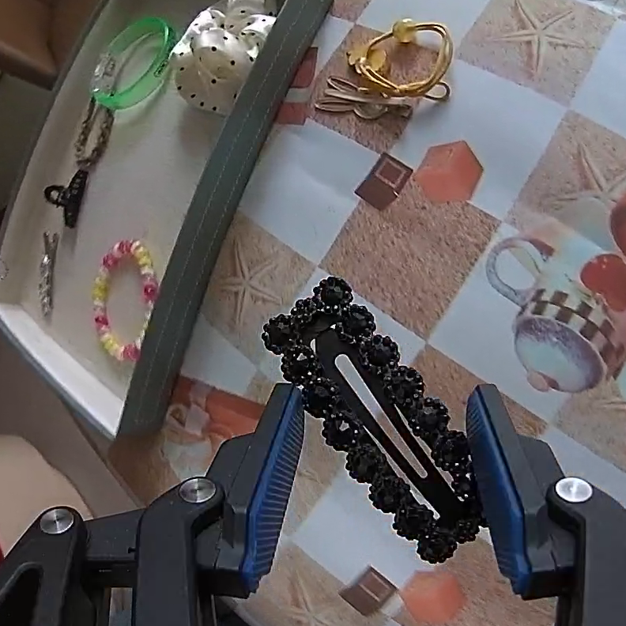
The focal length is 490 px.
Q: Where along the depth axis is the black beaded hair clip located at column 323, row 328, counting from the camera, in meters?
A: Depth: 0.121 m.
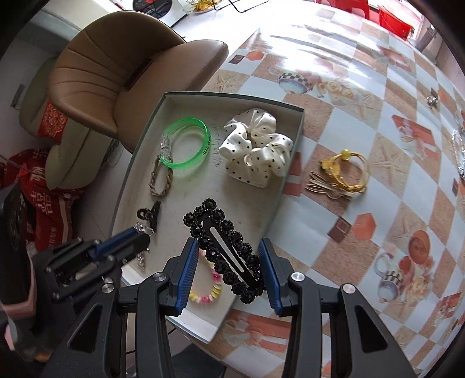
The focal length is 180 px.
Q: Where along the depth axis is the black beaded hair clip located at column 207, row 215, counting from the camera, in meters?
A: Depth: 0.122 m.
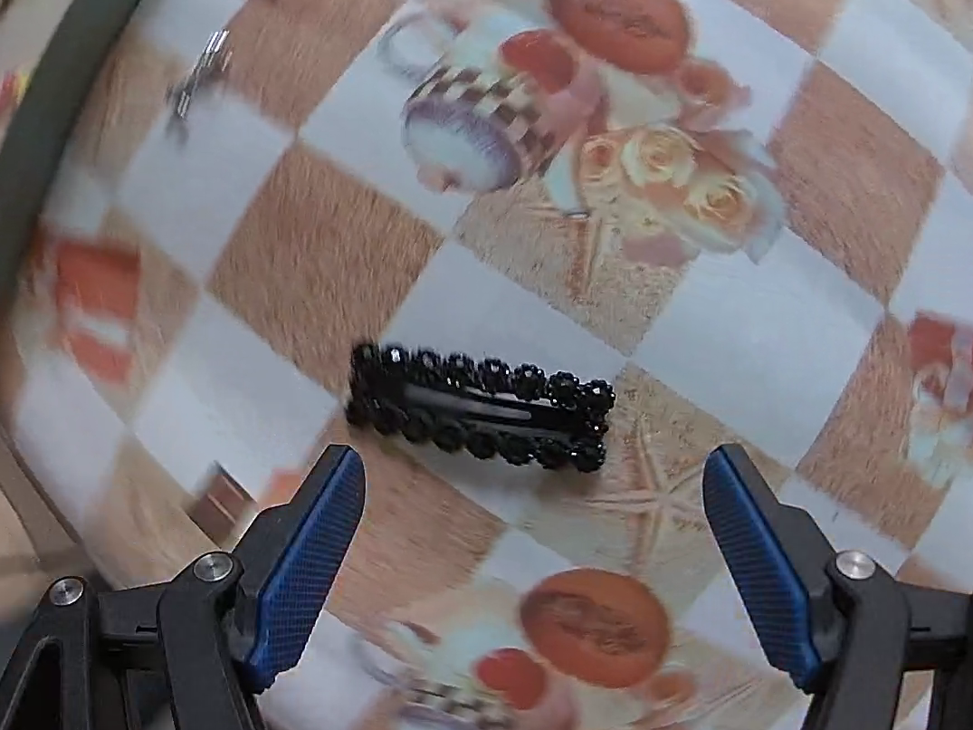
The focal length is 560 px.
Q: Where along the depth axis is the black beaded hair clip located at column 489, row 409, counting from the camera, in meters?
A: Depth: 0.159 m.
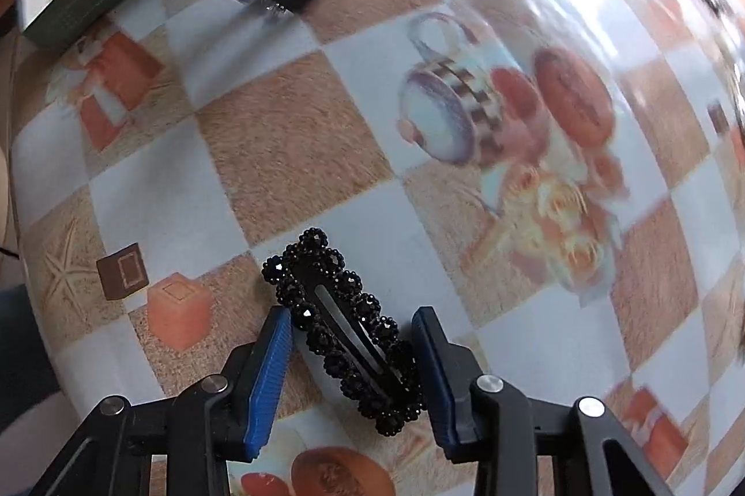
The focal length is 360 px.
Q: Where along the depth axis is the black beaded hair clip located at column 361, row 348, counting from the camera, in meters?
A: Depth: 0.112 m.
